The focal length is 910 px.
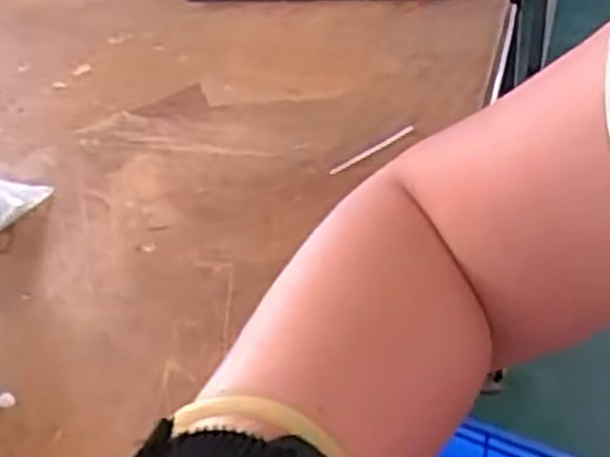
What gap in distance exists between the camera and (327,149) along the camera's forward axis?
2.361 feet

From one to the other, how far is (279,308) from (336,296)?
0.065 ft

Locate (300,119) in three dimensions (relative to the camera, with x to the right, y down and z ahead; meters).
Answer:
(-0.003, -0.091, 0.771)

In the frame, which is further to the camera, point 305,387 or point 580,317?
point 580,317

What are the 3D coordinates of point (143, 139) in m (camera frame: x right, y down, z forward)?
(-0.127, -0.071, 0.747)

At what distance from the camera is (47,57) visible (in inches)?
35.53

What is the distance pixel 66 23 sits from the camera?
3.223ft

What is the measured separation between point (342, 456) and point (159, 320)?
287 mm

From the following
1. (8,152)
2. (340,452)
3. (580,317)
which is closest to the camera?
(340,452)

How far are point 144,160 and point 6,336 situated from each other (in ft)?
0.731

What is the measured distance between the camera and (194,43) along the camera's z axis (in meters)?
0.935

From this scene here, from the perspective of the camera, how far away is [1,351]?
1.702 ft

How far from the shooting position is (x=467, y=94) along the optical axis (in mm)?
802

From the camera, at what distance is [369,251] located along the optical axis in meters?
0.329

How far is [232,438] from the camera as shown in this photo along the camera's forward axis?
0.257 metres

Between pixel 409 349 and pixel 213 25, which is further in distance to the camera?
pixel 213 25

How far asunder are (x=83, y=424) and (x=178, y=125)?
0.347 metres

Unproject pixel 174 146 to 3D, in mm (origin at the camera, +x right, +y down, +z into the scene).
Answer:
(-102, -64, 736)

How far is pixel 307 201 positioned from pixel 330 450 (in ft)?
1.326

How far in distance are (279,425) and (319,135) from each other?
49.5 centimetres

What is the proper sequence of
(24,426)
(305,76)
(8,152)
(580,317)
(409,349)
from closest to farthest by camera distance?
(409,349), (580,317), (24,426), (8,152), (305,76)

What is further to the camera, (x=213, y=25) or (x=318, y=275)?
(x=213, y=25)

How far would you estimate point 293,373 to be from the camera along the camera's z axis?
284mm
